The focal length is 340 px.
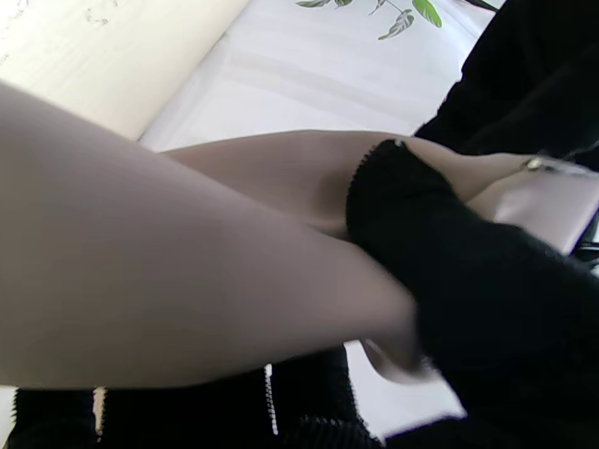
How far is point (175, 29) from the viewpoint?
447 millimetres

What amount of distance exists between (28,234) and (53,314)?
15mm

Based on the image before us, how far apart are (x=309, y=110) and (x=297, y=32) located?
0.213 metres

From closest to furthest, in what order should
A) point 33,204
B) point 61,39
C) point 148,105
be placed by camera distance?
point 33,204 → point 61,39 → point 148,105

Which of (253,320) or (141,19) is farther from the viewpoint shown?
(141,19)

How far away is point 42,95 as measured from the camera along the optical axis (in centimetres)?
26.5

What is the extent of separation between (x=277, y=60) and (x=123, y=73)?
1.173ft

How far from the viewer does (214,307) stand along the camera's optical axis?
65mm

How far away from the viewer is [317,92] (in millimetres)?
638

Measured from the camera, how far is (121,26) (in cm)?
32.8

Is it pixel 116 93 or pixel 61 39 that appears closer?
pixel 61 39

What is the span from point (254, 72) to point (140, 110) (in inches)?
10.27

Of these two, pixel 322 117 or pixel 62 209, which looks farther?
pixel 322 117

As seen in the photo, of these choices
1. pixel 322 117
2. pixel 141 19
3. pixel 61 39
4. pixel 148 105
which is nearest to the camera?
pixel 61 39

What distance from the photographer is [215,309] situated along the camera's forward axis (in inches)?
2.54

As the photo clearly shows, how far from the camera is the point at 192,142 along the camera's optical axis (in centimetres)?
54.3

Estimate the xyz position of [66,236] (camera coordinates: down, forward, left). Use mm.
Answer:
(2, 55, 42)

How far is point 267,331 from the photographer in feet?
0.219

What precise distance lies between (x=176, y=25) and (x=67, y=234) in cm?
48.9

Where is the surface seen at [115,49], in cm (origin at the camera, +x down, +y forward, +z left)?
(-18.7, 33.6, 19.6)

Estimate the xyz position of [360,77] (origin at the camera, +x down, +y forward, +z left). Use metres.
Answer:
(-0.282, 0.675, -0.114)

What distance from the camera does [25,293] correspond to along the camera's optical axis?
0.176 feet

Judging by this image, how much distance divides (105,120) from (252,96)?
0.963 ft
